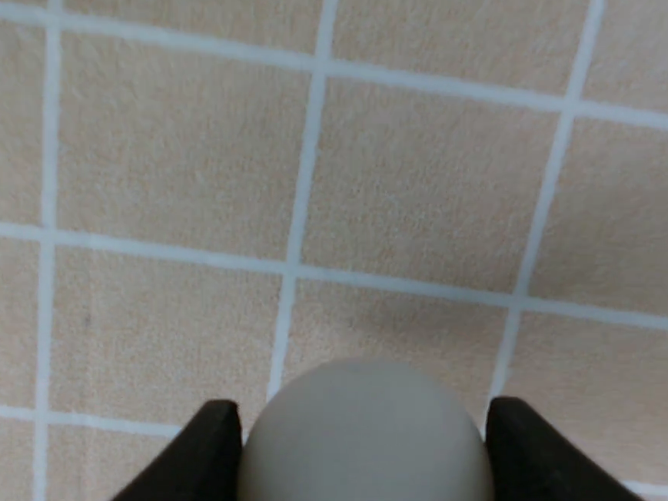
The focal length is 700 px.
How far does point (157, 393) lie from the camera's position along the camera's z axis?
0.15 meters

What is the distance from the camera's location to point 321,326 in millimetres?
146

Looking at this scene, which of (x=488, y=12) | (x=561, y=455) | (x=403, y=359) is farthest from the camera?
(x=403, y=359)

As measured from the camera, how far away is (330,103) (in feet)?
0.43

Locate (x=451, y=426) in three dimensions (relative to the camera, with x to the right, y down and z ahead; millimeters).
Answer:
(18, 26, 103)

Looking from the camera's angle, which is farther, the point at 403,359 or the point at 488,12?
the point at 403,359

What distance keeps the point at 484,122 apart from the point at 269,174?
0.04m

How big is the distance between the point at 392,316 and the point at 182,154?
0.175ft

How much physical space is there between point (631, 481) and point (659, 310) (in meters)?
0.04

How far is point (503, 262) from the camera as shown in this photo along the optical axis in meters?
0.14

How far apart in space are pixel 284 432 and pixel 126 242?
0.06 meters

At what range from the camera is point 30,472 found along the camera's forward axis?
153 millimetres

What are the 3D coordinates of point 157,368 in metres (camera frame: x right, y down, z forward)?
(-0.037, 0.025, 0.147)

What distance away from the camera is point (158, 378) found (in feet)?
0.48

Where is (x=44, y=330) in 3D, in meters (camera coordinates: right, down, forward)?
(-0.059, 0.016, 0.144)

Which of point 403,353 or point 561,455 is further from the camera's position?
point 403,353

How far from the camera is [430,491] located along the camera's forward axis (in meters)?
0.10

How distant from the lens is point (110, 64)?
0.13 metres

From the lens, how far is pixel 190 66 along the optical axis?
129 millimetres

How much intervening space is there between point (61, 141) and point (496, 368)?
99mm

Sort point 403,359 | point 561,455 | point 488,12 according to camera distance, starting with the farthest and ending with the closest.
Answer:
1. point 403,359
2. point 488,12
3. point 561,455
